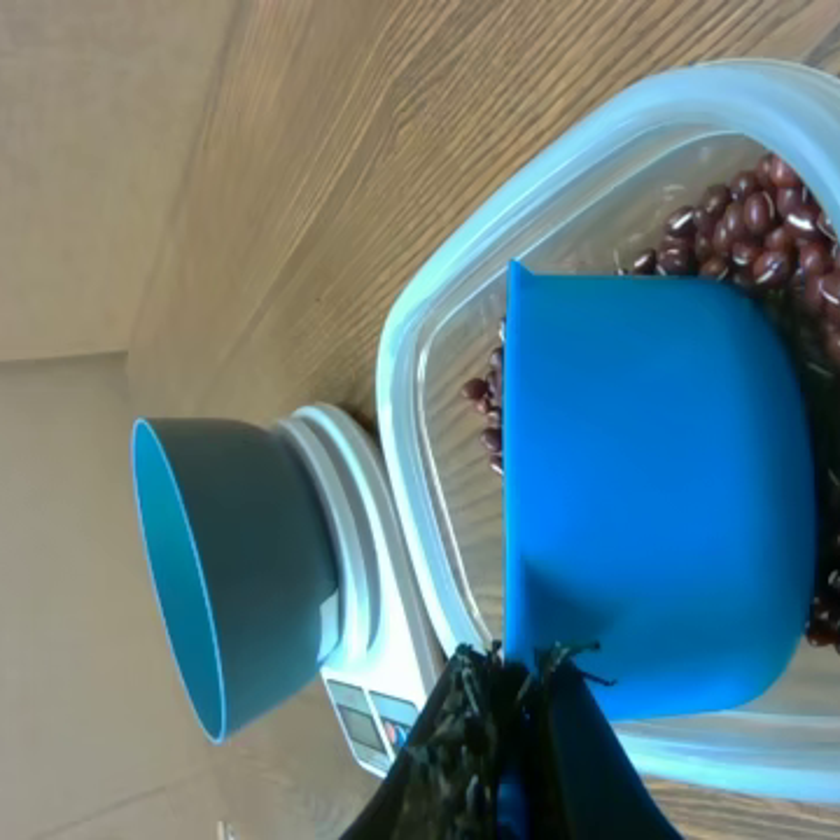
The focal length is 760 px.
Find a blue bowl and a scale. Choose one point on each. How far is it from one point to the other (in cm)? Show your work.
Blue bowl: pixel (241, 558), depth ≈ 32.7 cm
Scale: pixel (381, 668), depth ≈ 39.5 cm
Gap across the image ≈ 8.5 cm
Depth gap = 39.5 - 32.7 = 6.8 cm
Total distance = sqrt(gap across the image^2 + depth gap^2) = sqrt(8.5^2 + 6.8^2) = 10.9 cm
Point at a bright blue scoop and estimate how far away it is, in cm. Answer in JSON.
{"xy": [656, 428], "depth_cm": 11.5}
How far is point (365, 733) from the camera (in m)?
0.444
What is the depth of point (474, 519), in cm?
21.7
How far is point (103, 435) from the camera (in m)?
1.065
